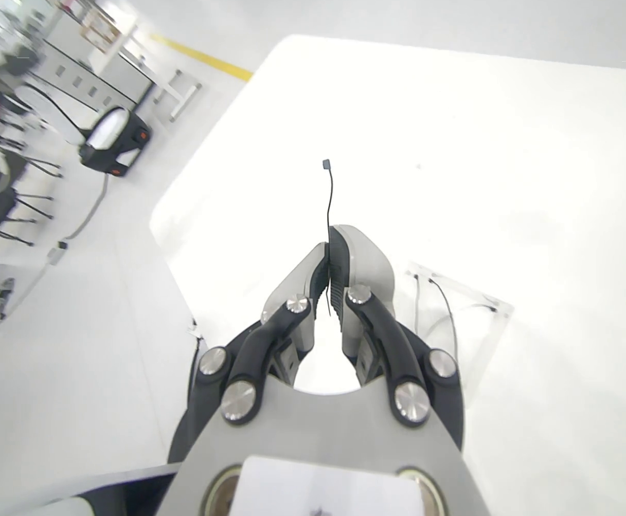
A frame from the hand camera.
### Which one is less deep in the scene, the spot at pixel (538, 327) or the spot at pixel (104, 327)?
spot at pixel (538, 327)

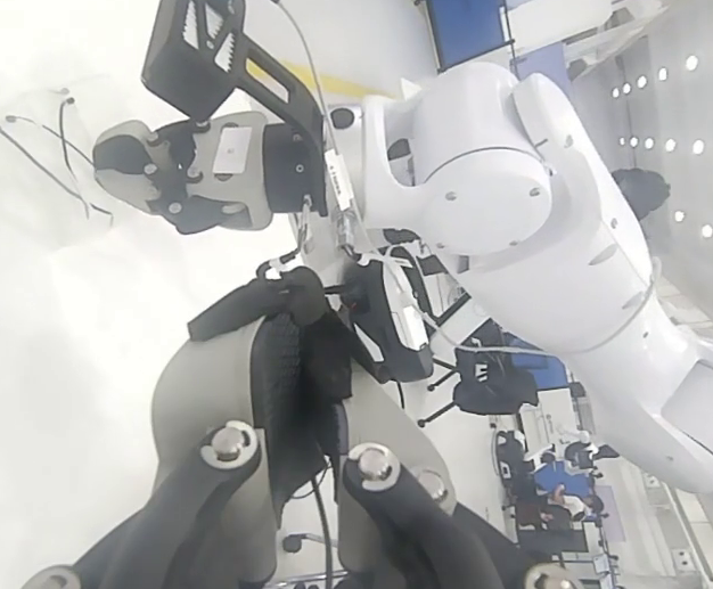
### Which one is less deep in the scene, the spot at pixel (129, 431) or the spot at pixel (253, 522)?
spot at pixel (253, 522)

